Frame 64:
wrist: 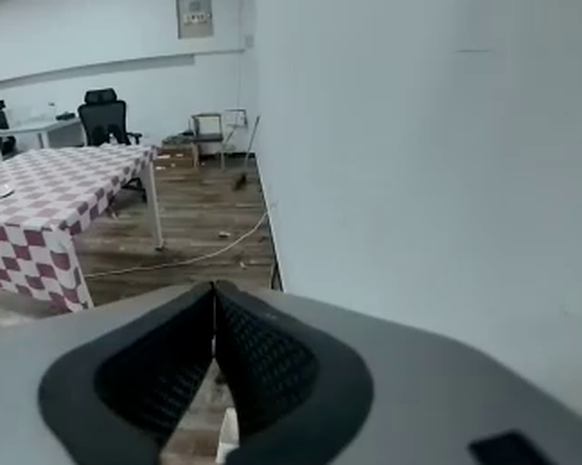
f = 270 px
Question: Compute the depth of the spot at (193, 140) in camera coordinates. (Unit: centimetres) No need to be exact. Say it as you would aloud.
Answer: three hundred one centimetres

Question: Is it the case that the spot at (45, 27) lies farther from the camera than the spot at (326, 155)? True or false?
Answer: true

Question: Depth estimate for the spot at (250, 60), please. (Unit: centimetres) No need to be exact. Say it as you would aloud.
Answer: two hundred seventy-four centimetres

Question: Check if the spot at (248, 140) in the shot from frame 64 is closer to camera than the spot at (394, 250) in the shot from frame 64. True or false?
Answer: false

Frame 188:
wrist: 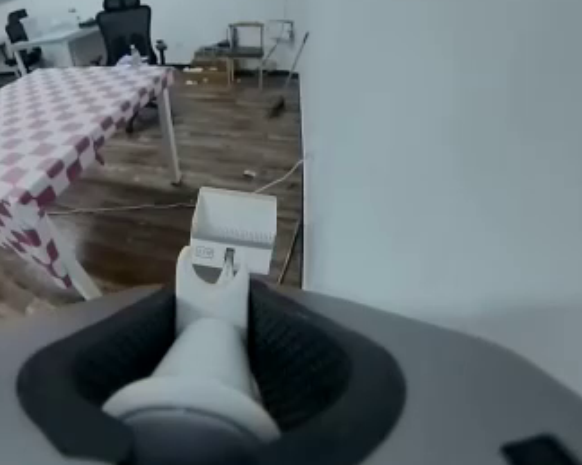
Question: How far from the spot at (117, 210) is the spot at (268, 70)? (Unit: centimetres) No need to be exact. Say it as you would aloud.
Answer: two hundred forty-five centimetres

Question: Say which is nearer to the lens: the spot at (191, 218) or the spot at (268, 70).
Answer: the spot at (191, 218)

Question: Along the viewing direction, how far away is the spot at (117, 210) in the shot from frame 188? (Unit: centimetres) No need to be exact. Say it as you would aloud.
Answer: one hundred thirty-nine centimetres

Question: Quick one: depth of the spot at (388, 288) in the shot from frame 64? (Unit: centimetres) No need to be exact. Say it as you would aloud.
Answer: forty-seven centimetres

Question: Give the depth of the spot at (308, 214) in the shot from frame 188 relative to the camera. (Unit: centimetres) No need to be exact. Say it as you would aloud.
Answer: one hundred thirty-five centimetres

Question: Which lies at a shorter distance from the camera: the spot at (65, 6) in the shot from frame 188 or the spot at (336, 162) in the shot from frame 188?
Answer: the spot at (336, 162) in the shot from frame 188

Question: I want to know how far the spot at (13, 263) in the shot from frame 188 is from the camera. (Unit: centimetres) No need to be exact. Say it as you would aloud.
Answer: one hundred three centimetres

